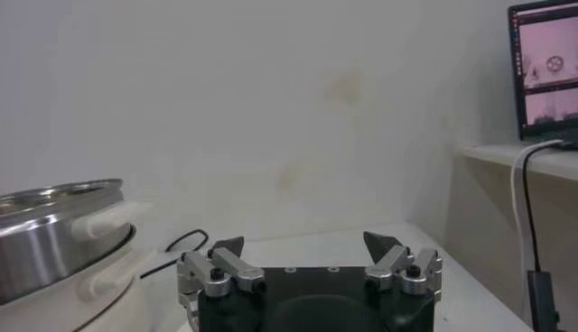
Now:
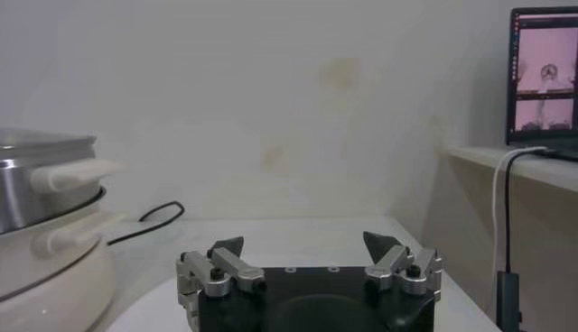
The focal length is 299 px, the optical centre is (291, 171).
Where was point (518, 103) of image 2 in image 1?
[527, 97]
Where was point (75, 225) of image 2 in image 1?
[112, 268]
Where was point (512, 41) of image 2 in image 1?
[512, 37]
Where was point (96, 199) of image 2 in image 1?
[128, 240]
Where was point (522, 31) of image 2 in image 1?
[521, 27]
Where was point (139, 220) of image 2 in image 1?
[166, 250]
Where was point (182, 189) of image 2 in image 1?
[204, 217]
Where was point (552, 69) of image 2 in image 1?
[557, 61]
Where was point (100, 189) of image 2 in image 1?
[131, 228]
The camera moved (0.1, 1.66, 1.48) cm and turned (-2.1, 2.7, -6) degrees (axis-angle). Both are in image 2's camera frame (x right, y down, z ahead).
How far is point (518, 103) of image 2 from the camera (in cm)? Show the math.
In image 1: (527, 97)
Lens distortion: small
Without the rotation = (527, 97) rotated by (2.1, -2.7, 6) degrees = (513, 112)
Parallax in y = 112 - 103 = 9 px, too small to triangulate
Depth ~ 57.5 cm
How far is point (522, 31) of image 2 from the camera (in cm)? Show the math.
In image 1: (521, 27)
Lens distortion: small
Without the rotation = (521, 27) rotated by (2.1, -2.7, 6) degrees = (517, 43)
Parallax in y = 43 - 31 = 12 px
Pixels from centre = 43 - 171 = -128 px
Depth = (focal length * move down - pixels from centre * move ahead) / parallax = (299 * 1.66 - (-128) * 1.48) / 12 = (496.34 - (-189.44)) / 12 = 685.78 / 12 = 57.1 cm
